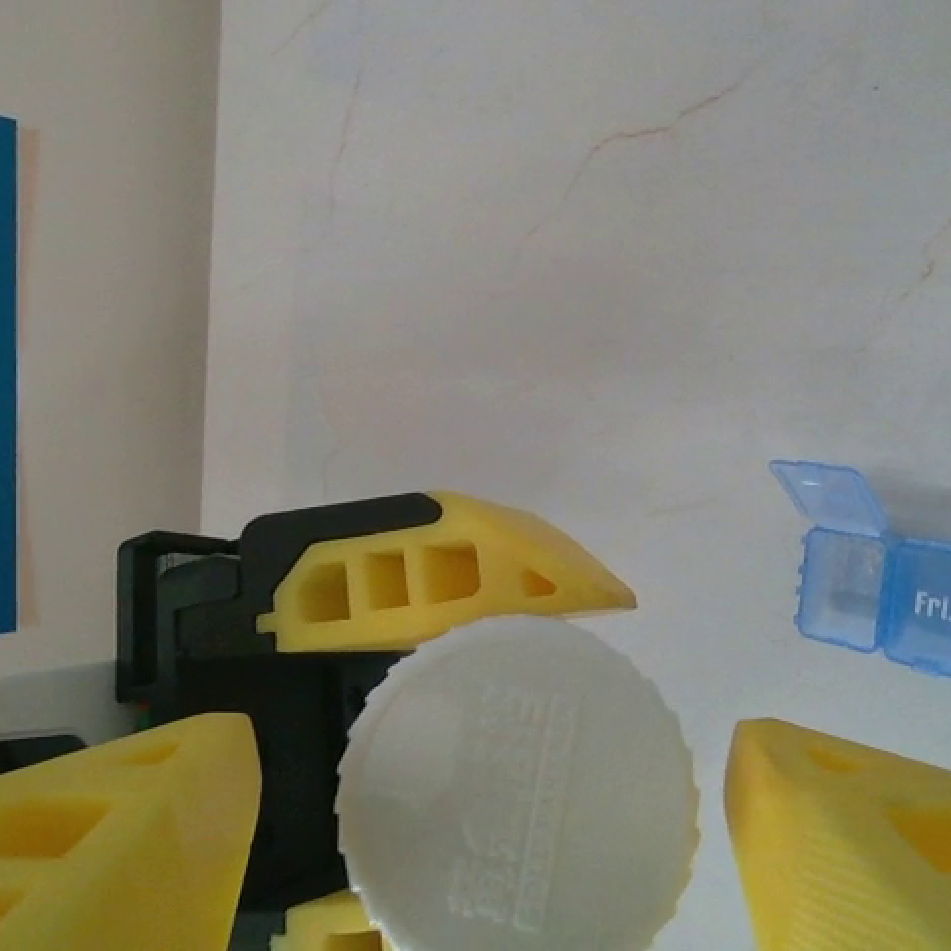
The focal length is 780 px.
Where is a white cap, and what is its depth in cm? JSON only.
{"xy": [518, 797], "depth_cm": 8.5}
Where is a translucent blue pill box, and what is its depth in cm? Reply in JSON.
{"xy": [950, 609], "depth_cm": 23.3}
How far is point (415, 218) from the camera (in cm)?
44.7
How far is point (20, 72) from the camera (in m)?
0.596
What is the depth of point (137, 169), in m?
0.664
